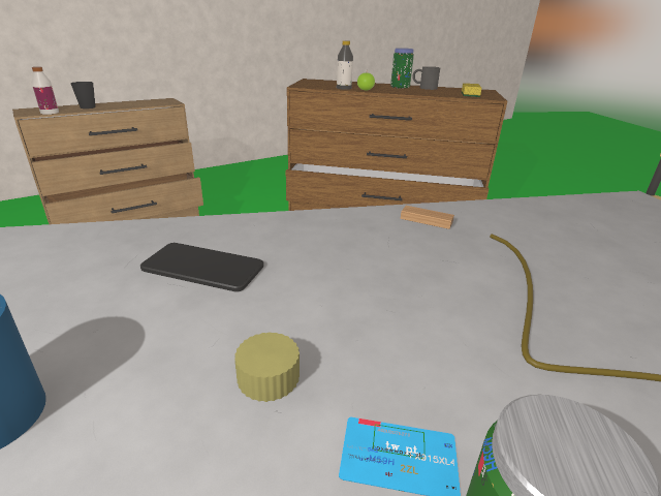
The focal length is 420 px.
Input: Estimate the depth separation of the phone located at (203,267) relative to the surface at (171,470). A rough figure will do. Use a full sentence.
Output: The distance from the camera to the phone located at (203,267) exceeds that to the surface at (171,470) by 224 mm.
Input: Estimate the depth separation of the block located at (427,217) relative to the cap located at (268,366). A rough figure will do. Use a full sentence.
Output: The distance from the camera to the block located at (427,217) exceeds that to the cap located at (268,366) by 314 mm.
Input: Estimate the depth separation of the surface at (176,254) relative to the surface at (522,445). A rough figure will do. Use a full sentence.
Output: The distance from the camera to the surface at (176,254) exceeds that to the surface at (522,445) by 334 mm.
